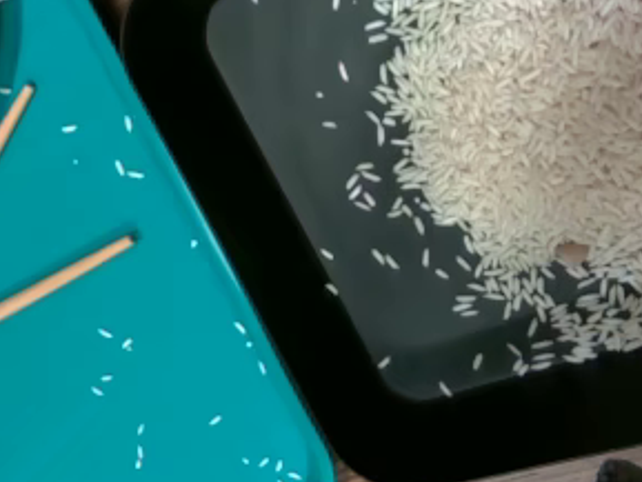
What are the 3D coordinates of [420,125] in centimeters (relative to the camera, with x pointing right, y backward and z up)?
(3.2, -24.0, 3.8)

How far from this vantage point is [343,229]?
0.857 ft

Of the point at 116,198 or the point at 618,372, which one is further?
the point at 116,198

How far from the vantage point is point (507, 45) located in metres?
0.224

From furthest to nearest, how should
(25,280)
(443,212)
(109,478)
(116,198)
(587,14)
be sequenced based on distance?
(109,478) → (25,280) → (116,198) → (443,212) → (587,14)

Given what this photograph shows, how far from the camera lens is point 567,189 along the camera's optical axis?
23.4 centimetres

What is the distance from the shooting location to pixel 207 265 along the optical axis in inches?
11.05

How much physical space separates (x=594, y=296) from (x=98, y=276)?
0.621ft

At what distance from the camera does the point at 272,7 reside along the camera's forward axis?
240mm

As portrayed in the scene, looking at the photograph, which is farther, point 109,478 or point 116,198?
point 109,478

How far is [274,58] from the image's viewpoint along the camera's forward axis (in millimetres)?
246

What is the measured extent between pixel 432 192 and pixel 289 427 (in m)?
0.116

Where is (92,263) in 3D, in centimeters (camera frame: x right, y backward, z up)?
(-9.6, -29.3, -0.9)

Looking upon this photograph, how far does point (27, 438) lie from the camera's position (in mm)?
343

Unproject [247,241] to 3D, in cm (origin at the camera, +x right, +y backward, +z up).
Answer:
(-2.8, -26.6, 0.0)

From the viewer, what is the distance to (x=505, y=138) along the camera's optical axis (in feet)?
0.767

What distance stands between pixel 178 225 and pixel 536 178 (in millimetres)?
131

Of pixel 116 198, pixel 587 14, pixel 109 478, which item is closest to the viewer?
pixel 587 14

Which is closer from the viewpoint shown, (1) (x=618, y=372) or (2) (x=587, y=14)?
(2) (x=587, y=14)

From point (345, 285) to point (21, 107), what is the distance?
0.147 m

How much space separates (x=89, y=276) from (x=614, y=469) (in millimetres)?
245

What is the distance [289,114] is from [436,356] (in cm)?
10.2

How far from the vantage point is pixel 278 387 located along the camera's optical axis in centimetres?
29.1
